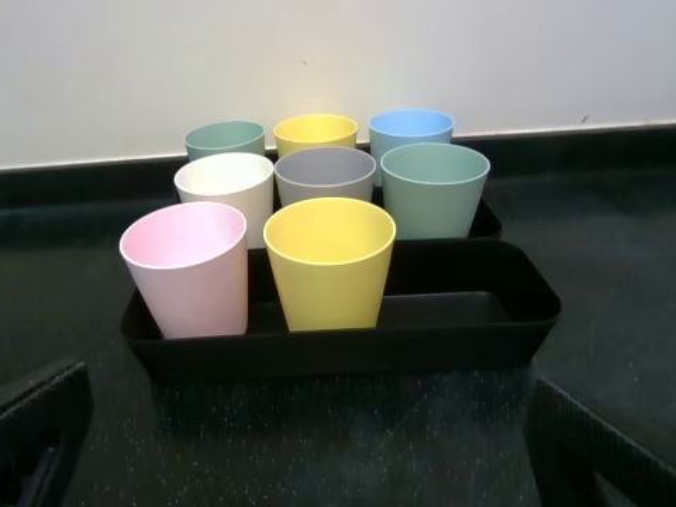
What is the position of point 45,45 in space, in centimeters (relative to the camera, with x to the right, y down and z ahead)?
(-30.3, -21.6, 43.9)

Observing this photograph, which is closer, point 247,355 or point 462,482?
point 462,482

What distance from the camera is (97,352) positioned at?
12.16 inches

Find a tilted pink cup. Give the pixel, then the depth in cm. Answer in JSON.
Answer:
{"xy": [186, 268], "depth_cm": 24.3}

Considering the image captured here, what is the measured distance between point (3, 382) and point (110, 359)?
72mm

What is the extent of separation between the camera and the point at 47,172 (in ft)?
1.608

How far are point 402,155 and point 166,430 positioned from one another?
0.271m

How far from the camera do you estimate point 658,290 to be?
14.01 inches

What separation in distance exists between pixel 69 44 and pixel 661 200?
0.610 metres

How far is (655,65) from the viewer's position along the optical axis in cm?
52.7

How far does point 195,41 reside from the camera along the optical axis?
17.98 inches

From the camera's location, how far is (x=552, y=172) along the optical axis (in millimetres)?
546

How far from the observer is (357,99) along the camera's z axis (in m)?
0.509

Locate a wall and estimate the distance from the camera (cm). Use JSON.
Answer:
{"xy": [295, 57], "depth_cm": 47.8}

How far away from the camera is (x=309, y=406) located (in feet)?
0.890

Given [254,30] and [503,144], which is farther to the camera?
[503,144]

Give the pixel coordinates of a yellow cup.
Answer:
[331, 261]

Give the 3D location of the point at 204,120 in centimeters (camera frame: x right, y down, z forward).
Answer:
(-15.0, -15.0, 50.0)

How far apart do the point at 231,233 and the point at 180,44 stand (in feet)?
0.903

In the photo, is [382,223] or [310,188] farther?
[310,188]
